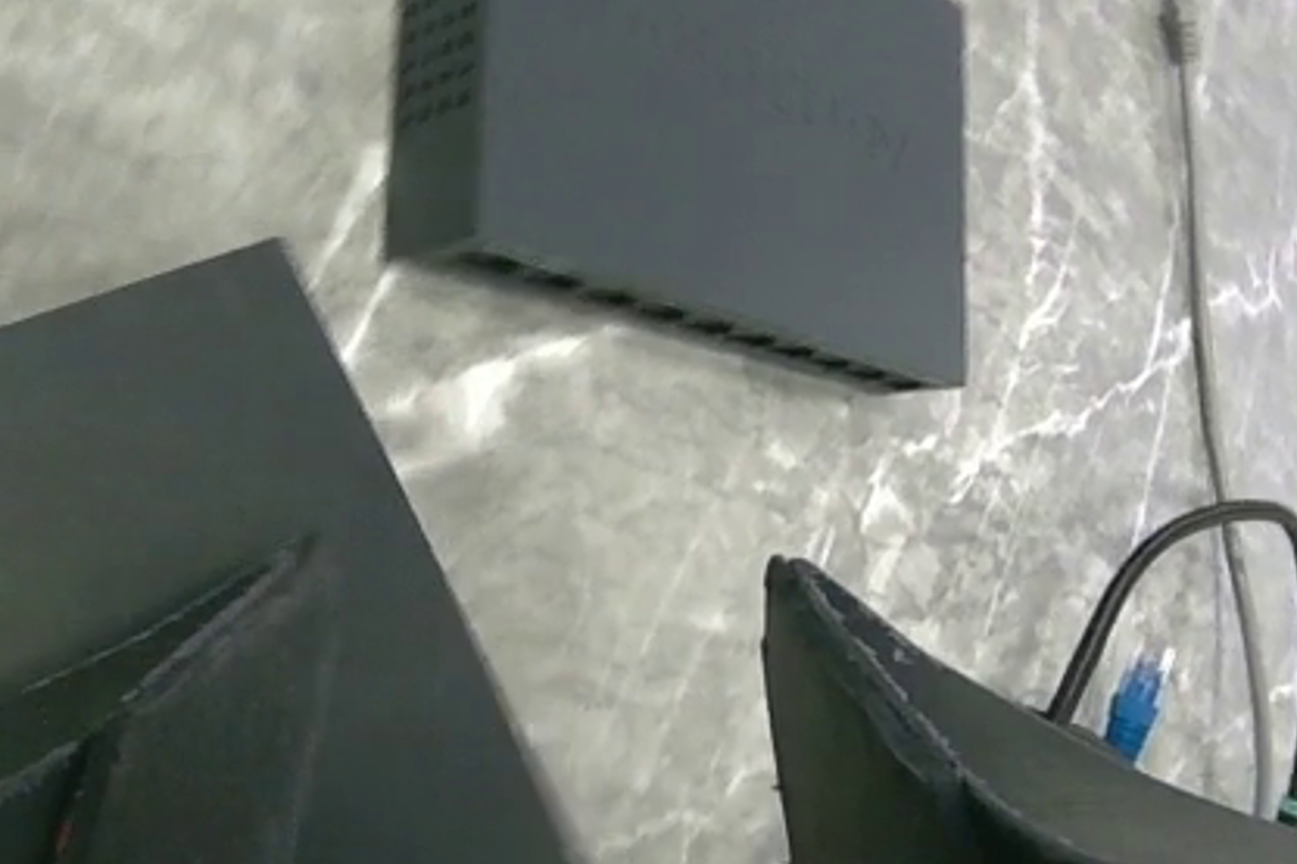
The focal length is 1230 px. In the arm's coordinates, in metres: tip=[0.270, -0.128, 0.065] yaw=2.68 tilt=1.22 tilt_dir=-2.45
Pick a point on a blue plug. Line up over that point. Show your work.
Blue plug: at (1139, 697)
Spot straight below the gripper: (405, 579)
Error right in the image ≈ 0.314 m
Error up in the image ≈ -0.029 m
Image right, in the arm's axes = (cos(yaw), sin(yaw)) = (cos(2.68), sin(2.68)) = (-0.895, 0.445)
Image up, in the arm's axes = (-sin(yaw), cos(yaw)) = (-0.445, -0.895)
Move = error right × image right + error up × image up = 0.314 × (-0.895, 0.445) + (-0.029) × (-0.445, -0.895) = (-0.268, 0.166) m
Target = tip + move = (0.270, -0.128) + (-0.268, 0.166) = (0.002, 0.038) m
Length of the move = √((-0.268)² + 0.166²) = 0.315 m
Lined up already (within 0.02 m)? 0.315 ≥ 0.02, so no
